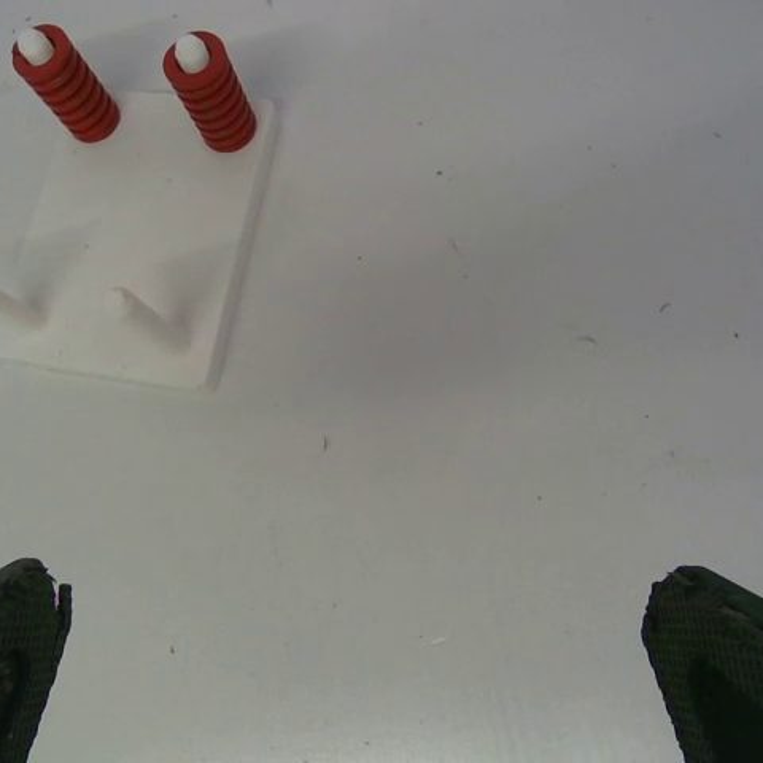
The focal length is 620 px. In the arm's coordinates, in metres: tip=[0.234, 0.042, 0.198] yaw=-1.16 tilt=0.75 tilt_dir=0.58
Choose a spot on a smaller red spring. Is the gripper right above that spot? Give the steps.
Smaller red spring: pixel (65, 83)
Spot straight below the gripper: (414, 572)
Offset right in the picture ≈ -0.160 m
Offset up in the picture ≈ 0.231 m
Picture right, in the arm's axes = (cos(yaw), sin(yaw)) = (cos(-1.16), sin(-1.16)) = (0.399, -0.917)
Picture up, in the arm's axes = (-sin(yaw), cos(yaw)) = (0.917, 0.399)
Move = offset right × picture right + offset up × picture up = -0.160 × (0.399, -0.917) + 0.231 × (0.917, 0.399) = (0.148, 0.239) m
Target = tip + move = (0.234, 0.042) + (0.148, 0.239) = (0.382, 0.281) m
Length of the move = √(0.148² + 0.239²) = 0.281 m
Lined up (within 0.02 m)? 0.281 ≥ 0.02, so no
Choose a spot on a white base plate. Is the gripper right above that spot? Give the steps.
White base plate: pixel (147, 213)
Spot straight below the gripper: (414, 572)
Offset right in the picture ≈ -0.135 m
Offset up in the picture ≈ 0.183 m
Picture right, in the arm's axes = (cos(yaw), sin(yaw)) = (cos(-1.16), sin(-1.16)) = (0.399, -0.917)
Picture up, in the arm's axes = (-sin(yaw), cos(yaw)) = (0.917, 0.399)
Move = offset right × picture right + offset up × picture up = -0.135 × (0.399, -0.917) + 0.183 × (0.917, 0.399) = (0.114, 0.197) m
Target = tip + move = (0.234, 0.042) + (0.114, 0.197) = (0.348, 0.239) m
Length of the move = √(0.114² + 0.197²) = 0.228 m
Lined up (within 0.02 m)? 0.228 ≥ 0.02, so no
